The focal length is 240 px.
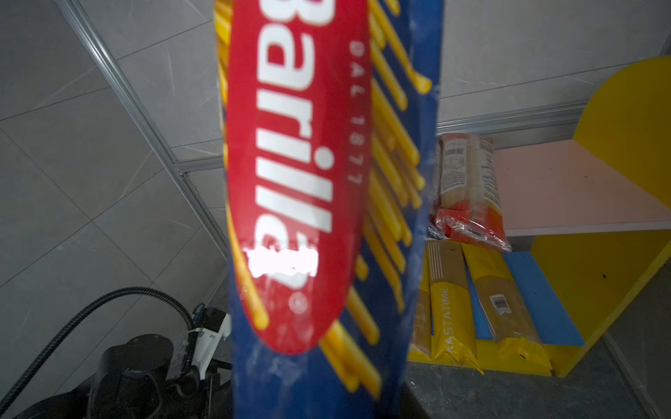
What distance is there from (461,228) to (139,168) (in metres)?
0.903

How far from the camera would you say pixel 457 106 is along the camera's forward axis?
523 mm

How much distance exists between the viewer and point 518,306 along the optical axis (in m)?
0.446

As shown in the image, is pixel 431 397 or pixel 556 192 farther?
pixel 431 397

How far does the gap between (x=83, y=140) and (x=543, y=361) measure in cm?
112.0

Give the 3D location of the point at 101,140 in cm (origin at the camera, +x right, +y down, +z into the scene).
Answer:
(-62.6, -18.2, 66.7)

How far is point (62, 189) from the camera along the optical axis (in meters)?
0.586

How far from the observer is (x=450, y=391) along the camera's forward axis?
51.8 centimetres

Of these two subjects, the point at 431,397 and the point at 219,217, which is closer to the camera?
the point at 431,397

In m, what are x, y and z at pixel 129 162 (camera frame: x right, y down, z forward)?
(-0.598, -0.135, 0.731)

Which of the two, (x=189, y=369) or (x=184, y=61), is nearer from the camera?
(x=189, y=369)

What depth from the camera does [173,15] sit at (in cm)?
56.3

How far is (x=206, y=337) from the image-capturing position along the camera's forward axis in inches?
14.28

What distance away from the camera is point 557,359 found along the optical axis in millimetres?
492

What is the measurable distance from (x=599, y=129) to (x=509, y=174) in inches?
5.26

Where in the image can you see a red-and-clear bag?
(469, 192)

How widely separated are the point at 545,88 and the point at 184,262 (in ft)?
3.705

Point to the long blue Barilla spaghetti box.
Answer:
(318,217)

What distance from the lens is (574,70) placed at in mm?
439
